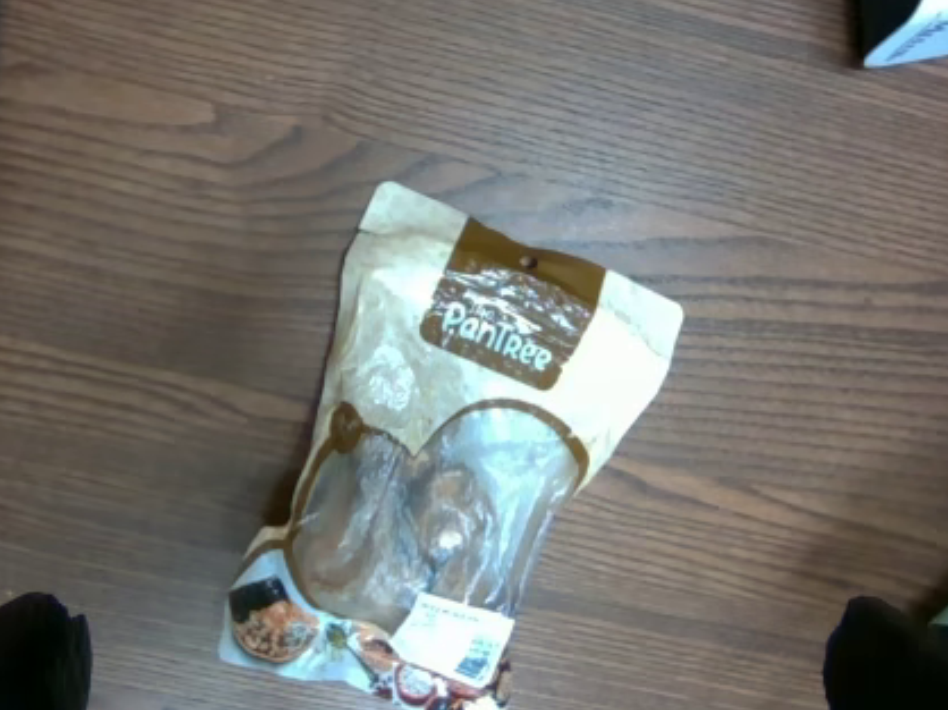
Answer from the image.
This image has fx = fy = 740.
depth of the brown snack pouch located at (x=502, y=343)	333 millimetres
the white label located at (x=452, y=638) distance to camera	327 millimetres
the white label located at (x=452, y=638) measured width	47 millimetres
